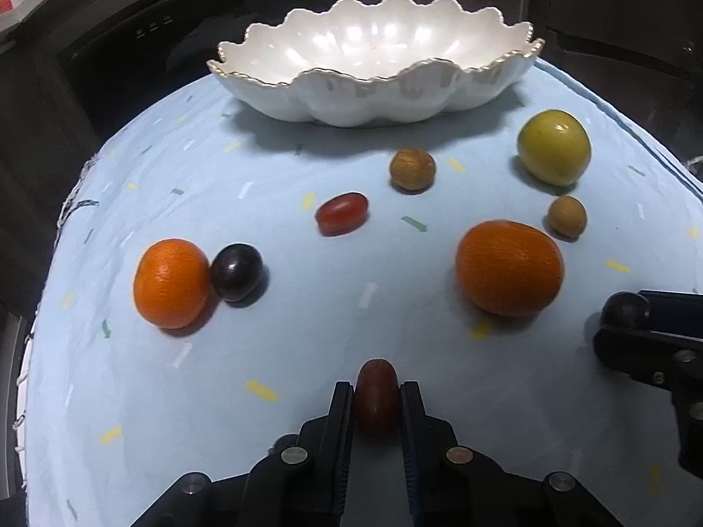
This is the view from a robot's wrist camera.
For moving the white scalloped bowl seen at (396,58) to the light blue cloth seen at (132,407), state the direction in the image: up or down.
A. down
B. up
A
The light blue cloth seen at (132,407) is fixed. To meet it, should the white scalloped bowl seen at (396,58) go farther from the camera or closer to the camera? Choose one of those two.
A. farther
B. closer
B
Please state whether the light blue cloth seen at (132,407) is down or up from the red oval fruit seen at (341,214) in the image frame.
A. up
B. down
B
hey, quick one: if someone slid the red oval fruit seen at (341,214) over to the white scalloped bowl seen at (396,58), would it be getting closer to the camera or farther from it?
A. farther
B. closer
A
